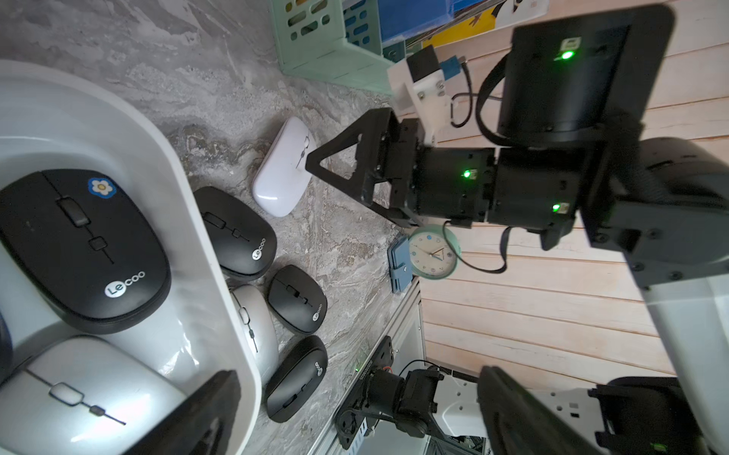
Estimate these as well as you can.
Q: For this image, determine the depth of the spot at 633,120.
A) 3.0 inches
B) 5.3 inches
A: B
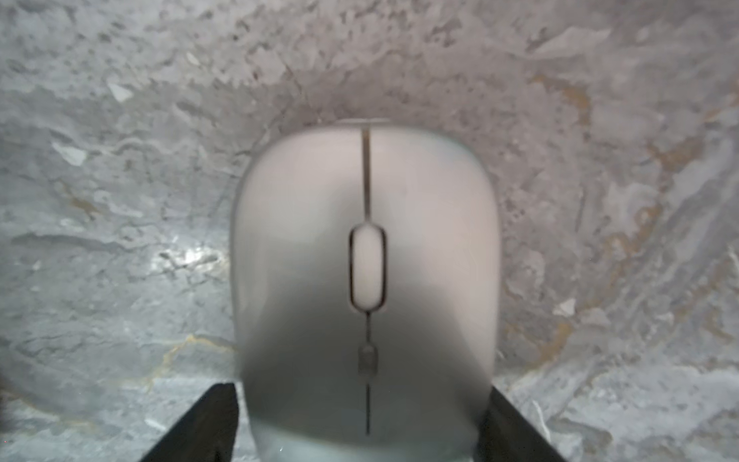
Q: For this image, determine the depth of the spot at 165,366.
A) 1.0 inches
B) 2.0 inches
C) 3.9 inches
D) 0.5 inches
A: C
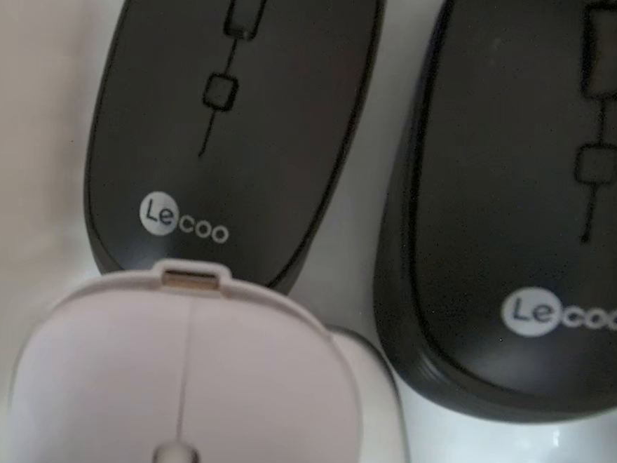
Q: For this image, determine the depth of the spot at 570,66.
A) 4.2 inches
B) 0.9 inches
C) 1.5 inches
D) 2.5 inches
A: A
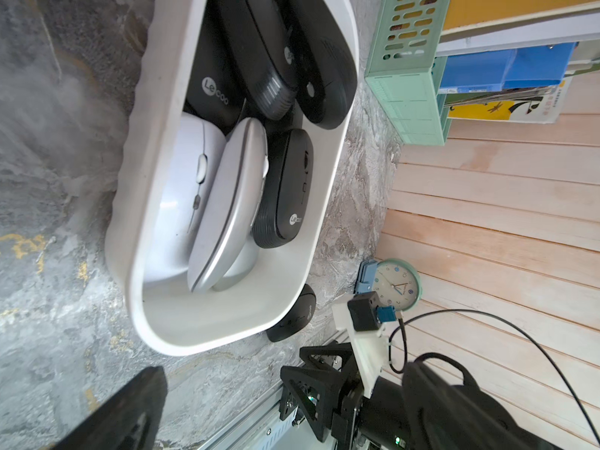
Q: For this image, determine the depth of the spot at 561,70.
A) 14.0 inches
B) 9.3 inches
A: A
